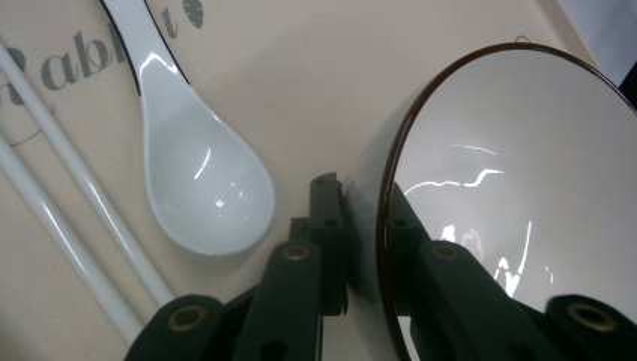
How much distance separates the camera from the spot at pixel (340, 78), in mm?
The depth is 171 millimetres.
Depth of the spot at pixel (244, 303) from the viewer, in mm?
I'd estimate 67 millimetres.
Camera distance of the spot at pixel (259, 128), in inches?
I'd estimate 5.8 inches.
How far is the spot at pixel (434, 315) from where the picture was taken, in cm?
The depth is 6.2 centimetres.
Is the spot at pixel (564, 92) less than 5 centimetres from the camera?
no
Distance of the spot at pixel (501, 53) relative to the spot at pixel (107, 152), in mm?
About 141 millimetres, straight-line.
